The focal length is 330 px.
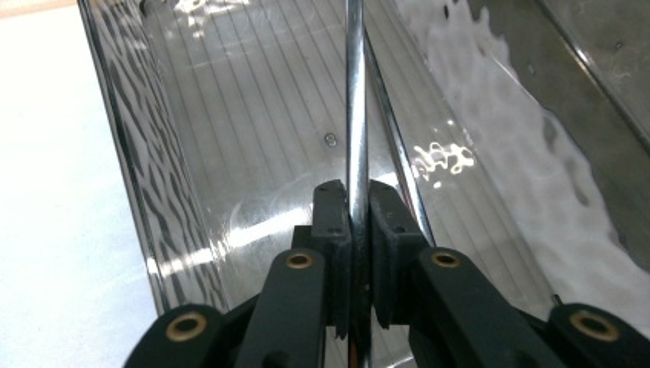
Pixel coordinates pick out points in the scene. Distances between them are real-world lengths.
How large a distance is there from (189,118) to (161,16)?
0.073 meters

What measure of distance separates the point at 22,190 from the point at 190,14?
13.1cm

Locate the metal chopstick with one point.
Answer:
(356, 108)

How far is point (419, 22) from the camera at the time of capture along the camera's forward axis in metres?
0.193

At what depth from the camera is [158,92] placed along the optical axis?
0.549ft

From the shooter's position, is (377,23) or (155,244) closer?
(155,244)

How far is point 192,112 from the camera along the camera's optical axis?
179 mm

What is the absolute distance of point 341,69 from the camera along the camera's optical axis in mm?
194

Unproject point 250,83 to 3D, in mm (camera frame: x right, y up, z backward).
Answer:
(-42, 57, -187)

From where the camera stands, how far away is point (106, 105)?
0.096 m

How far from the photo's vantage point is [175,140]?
0.167 meters

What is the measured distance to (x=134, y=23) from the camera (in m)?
0.172

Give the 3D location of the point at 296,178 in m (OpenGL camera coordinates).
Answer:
(-0.015, 0.003, -0.172)

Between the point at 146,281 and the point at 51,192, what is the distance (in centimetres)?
6.7

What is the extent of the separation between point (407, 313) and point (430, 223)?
10.1 cm

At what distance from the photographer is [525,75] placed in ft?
0.451

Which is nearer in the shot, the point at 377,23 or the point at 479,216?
the point at 479,216

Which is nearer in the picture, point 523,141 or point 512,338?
point 512,338
